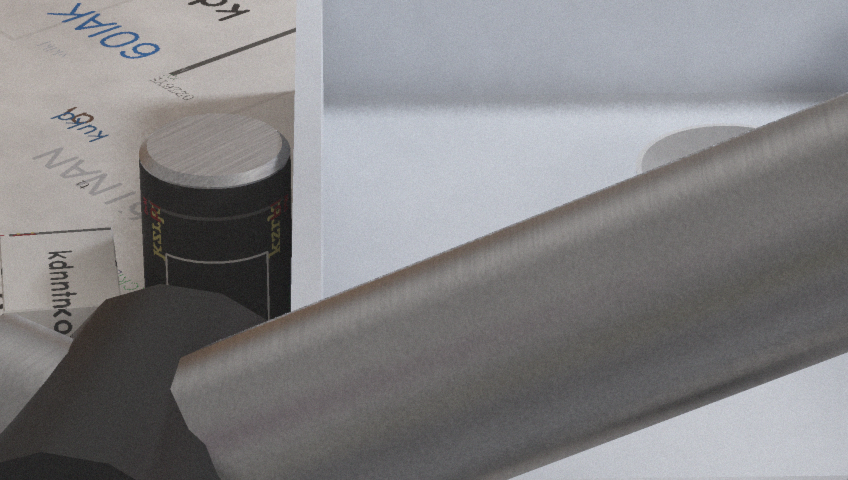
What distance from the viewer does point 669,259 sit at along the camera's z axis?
0.89m

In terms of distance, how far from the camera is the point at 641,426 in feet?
3.04

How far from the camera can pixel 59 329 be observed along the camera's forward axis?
143.9cm

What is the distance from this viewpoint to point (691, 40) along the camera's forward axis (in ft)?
5.70

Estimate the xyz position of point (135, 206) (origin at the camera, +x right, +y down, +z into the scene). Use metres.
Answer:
(-0.157, -0.018, 1.635)

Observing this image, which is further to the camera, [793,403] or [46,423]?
[793,403]

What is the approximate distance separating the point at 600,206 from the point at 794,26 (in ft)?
2.77

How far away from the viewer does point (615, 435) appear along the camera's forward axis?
0.93 meters

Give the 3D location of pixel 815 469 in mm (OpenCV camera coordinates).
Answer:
(184, 108, 1410)

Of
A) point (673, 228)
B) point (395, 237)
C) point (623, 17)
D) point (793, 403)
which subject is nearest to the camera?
point (673, 228)

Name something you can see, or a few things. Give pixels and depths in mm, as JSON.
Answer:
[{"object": "can", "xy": [219, 209], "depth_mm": 1439}]

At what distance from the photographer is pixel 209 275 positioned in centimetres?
145.6

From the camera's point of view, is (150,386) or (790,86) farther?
(790,86)

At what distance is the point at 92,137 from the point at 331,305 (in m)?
0.79

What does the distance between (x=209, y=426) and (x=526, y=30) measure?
83.2 centimetres

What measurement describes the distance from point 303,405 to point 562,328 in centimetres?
8.5

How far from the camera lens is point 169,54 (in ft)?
5.91

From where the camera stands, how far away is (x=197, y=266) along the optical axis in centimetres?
145.5
